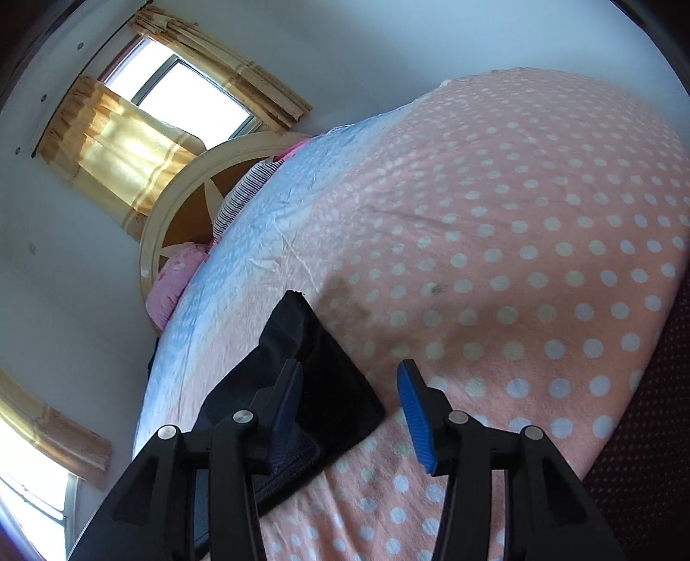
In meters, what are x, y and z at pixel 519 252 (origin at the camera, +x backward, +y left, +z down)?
(-0.123, -0.094, -0.024)

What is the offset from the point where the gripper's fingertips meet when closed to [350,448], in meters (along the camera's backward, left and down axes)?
(-0.007, 0.000, 0.052)

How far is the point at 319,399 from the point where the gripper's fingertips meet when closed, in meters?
0.042

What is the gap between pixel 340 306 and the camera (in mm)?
199

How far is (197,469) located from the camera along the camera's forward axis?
60mm

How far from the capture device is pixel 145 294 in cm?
164.2

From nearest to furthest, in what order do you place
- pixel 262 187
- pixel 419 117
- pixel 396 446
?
pixel 396 446
pixel 419 117
pixel 262 187

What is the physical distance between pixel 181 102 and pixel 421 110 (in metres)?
1.999

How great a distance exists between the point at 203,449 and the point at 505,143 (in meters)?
0.265

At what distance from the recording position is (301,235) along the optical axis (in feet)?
1.287

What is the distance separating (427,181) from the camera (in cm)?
20.6

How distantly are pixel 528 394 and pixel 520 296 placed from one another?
0.160 feet

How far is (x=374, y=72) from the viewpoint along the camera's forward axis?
1271 mm

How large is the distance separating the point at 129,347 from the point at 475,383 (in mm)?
2657

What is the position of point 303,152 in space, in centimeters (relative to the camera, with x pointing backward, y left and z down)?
(-102.4, 19.6, -62.6)

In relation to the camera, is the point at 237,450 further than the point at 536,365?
No

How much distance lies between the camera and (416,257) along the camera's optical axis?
171 millimetres

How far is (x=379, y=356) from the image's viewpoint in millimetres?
153

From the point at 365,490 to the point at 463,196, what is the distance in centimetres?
19.7

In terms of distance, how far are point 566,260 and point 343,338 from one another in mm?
148

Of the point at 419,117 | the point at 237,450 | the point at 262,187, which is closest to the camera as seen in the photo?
the point at 237,450

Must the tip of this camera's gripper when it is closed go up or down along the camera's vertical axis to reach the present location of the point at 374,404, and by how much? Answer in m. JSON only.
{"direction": "down", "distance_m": 0.023}

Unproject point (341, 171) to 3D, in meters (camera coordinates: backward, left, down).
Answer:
(-0.441, 0.013, -0.226)

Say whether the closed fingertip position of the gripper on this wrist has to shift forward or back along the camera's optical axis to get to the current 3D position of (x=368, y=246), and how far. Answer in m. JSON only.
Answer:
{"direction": "forward", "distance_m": 0.084}

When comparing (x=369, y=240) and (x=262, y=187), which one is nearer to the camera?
(x=369, y=240)

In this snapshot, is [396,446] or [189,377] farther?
[189,377]

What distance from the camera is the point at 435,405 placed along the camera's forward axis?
0.084 m
